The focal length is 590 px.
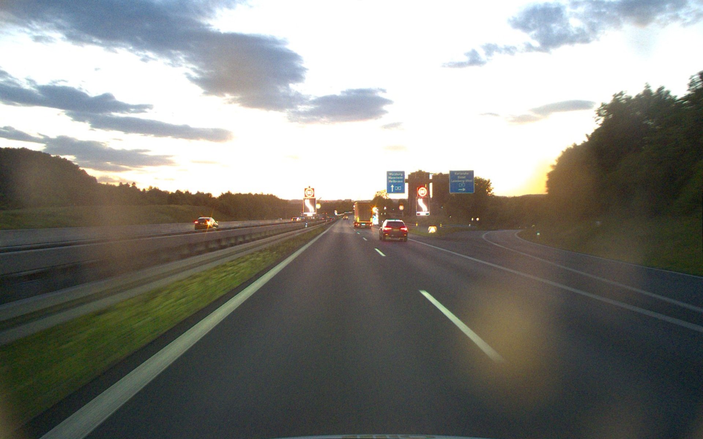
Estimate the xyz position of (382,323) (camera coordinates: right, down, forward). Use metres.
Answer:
(0.37, 1.48, 8.51)

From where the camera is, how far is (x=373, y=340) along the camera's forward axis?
745 cm

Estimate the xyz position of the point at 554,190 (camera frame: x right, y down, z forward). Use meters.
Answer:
(23.25, -2.83, 69.57)

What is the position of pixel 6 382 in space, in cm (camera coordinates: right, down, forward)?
(-299, 135, 504)

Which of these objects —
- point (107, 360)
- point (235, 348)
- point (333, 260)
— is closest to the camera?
point (107, 360)

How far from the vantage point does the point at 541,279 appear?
15608mm

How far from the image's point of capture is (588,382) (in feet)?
18.3

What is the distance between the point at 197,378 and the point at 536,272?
45.4ft

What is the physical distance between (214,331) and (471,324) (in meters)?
3.61

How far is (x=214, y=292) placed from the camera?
11825 mm

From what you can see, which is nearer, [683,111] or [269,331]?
[269,331]

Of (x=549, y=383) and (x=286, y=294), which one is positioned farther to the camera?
(x=286, y=294)

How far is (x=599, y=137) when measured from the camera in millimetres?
55571

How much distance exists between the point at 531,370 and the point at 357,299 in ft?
17.8

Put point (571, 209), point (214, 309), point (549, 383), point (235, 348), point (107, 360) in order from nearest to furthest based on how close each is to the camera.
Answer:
point (549, 383) < point (107, 360) < point (235, 348) < point (214, 309) < point (571, 209)

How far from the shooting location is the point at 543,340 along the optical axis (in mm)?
7462

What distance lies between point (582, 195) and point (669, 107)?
1031 cm

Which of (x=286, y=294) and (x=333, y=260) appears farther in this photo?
(x=333, y=260)

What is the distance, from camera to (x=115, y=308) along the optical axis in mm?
8219

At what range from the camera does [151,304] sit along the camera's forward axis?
9.06 m

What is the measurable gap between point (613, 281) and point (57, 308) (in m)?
13.6

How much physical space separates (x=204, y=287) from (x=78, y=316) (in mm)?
5929

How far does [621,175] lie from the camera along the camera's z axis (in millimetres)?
45188
